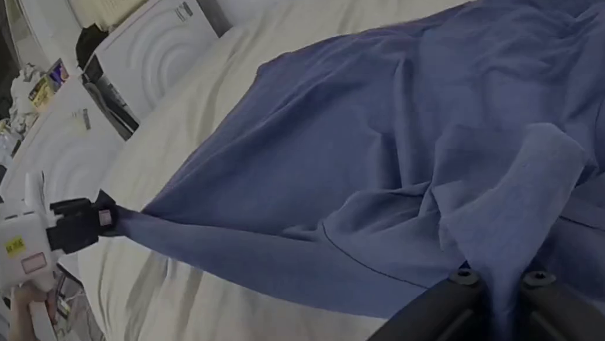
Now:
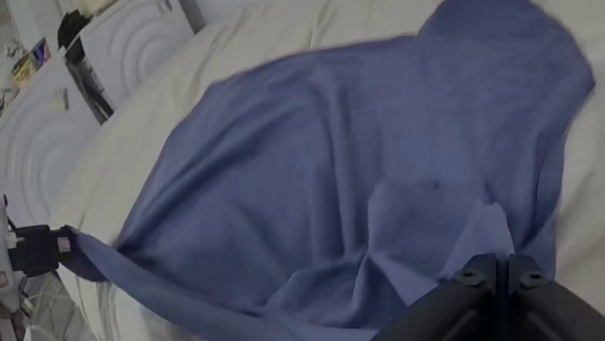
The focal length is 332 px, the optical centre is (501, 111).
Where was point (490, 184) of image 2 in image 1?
out of view
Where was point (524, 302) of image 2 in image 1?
on the gripper
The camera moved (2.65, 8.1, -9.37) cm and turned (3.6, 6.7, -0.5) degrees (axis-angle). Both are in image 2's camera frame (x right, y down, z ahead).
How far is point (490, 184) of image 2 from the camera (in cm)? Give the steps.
Same point in image 1: out of view, so can't triangulate
Depth by eye ≈ 22.8 cm
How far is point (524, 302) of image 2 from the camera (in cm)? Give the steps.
Same point in image 1: it moves with the camera, so can't triangulate
Depth by eye ≈ 8.2 cm
